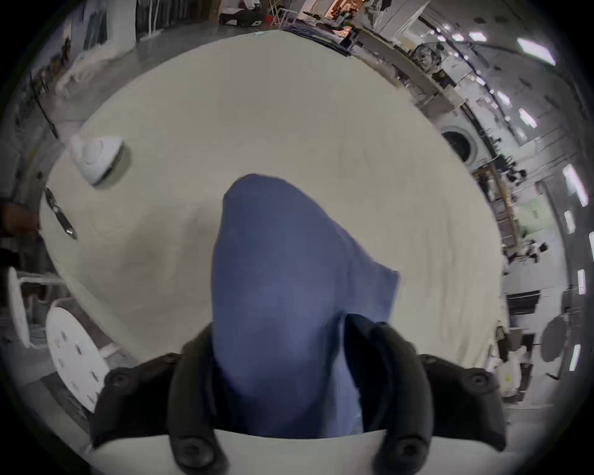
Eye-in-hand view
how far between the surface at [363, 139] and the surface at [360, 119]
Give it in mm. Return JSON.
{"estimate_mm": 68}
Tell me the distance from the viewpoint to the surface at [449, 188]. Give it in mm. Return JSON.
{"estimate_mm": 433}
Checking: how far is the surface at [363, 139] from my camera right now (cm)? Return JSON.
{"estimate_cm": 29.4}
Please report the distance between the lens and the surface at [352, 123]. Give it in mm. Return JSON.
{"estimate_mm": 296}
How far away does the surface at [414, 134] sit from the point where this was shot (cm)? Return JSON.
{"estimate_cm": 42.8}
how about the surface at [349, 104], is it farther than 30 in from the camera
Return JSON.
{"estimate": false}
